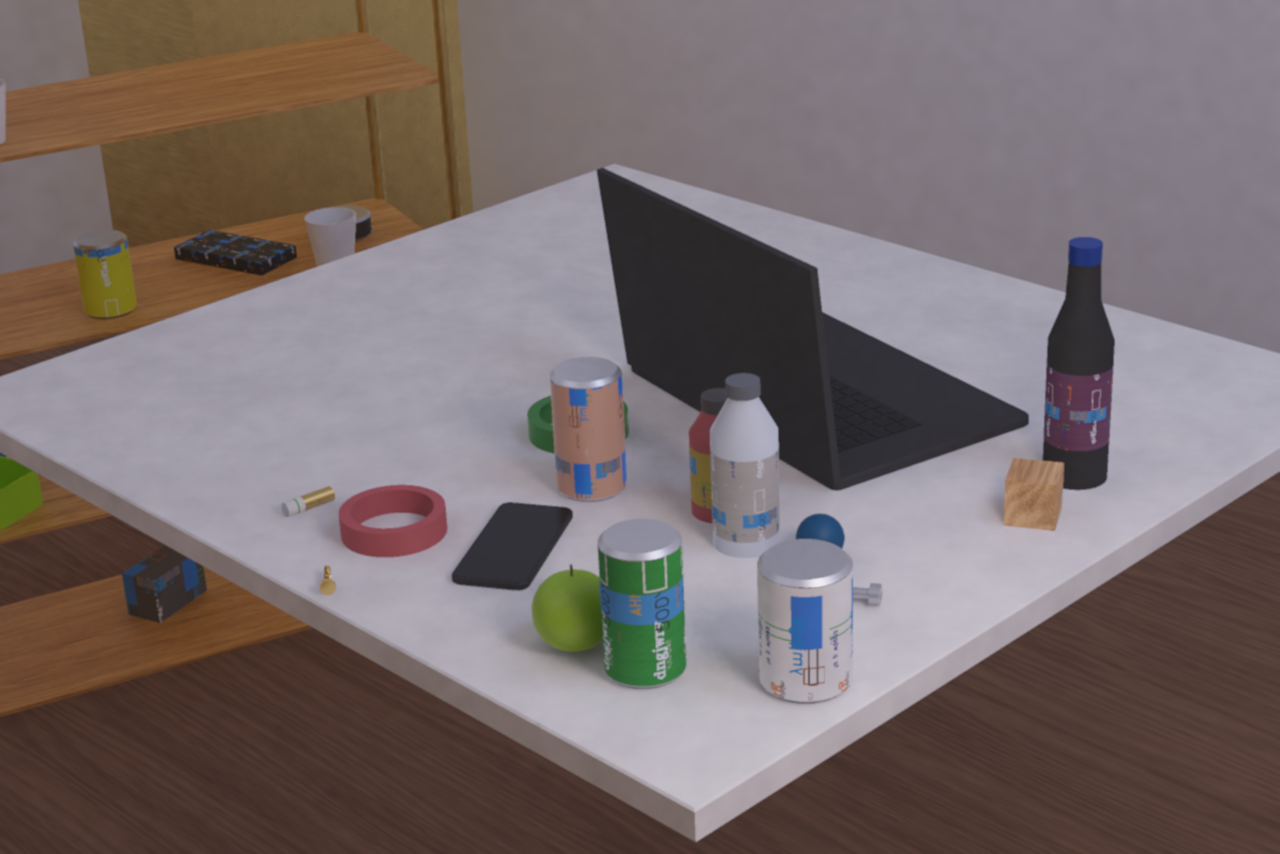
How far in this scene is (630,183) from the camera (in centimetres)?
214.5

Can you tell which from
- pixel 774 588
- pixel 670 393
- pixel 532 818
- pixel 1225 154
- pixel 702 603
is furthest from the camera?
pixel 1225 154

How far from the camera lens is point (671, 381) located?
222.3cm

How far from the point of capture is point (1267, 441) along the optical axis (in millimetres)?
2084

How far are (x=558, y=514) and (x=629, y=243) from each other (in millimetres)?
336

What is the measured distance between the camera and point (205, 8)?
367.3 centimetres

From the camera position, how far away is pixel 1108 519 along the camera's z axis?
1.955 metres

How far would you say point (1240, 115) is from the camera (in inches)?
151.08

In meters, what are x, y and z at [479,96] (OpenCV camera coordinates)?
(-0.313, -0.644, 4.260)

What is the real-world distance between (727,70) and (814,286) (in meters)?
2.229

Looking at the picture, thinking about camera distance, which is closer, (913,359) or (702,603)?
(702,603)

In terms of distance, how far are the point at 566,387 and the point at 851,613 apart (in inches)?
16.20

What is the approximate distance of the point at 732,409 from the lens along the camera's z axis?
1.876 meters

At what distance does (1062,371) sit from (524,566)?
514mm

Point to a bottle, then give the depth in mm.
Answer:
[744,472], 1882 mm

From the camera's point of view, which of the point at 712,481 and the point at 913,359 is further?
the point at 913,359

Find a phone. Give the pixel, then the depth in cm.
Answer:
(512, 546), 193.8 cm

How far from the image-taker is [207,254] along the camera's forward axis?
324.8cm

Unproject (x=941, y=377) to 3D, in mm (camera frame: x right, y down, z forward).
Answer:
(307, -50, 2221)
